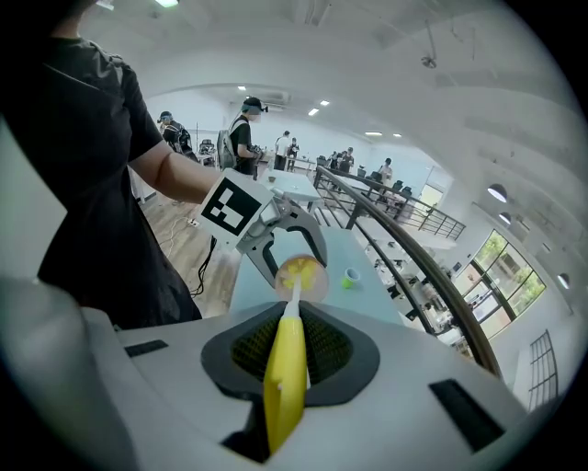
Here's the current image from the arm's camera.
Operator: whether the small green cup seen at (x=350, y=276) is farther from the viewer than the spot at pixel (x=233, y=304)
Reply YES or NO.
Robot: YES
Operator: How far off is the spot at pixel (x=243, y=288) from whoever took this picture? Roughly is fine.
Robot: 2 ft
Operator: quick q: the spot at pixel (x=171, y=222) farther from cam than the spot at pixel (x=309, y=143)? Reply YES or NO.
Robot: NO
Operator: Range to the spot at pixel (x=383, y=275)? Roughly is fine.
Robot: 14 ft
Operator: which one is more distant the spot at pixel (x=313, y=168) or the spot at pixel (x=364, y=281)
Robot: the spot at pixel (x=313, y=168)
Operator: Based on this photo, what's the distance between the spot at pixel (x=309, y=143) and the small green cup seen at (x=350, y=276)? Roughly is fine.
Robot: 23 ft
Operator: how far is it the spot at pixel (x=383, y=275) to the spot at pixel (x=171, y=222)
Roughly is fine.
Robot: 19 ft
